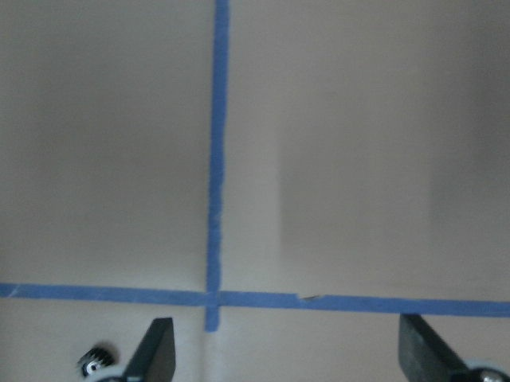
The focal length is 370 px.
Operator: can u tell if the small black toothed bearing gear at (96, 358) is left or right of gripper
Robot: left
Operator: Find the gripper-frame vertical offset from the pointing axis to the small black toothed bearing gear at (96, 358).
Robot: 2.5 inches down
